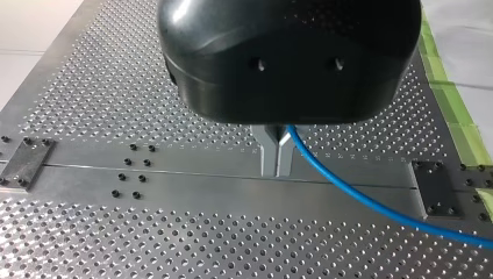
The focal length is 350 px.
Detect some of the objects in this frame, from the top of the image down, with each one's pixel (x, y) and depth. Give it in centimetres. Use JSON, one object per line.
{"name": "green tape", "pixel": [470, 147], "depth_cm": 59.1}
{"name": "black metal bracket", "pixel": [20, 172], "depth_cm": 53.3}
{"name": "black metal bracket", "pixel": [433, 180], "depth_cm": 54.0}

